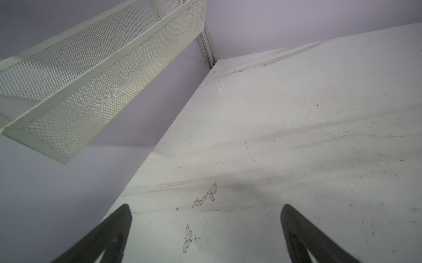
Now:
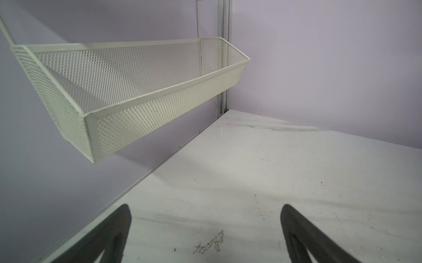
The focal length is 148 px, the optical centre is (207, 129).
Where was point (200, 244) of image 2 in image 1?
[197, 199]
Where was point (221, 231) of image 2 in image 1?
[215, 183]
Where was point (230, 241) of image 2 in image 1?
[222, 189]
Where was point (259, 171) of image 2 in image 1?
[249, 116]
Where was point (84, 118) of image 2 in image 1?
[2, 133]
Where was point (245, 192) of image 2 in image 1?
[236, 141]
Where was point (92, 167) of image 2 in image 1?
[95, 164]
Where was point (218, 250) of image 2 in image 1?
[213, 199]
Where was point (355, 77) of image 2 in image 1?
out of view
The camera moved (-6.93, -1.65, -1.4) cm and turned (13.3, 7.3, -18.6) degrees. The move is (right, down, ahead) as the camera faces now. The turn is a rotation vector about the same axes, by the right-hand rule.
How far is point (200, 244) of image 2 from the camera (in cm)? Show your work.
Same point in image 1: (197, 199)
Lens distortion: small, but non-square pixels can throw off triangulation
Estimated depth ≈ 20.2 cm
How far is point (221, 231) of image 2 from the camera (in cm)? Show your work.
Same point in image 1: (215, 183)
Lens distortion: small, but non-square pixels can throw off triangulation
Estimated depth ≈ 21.4 cm
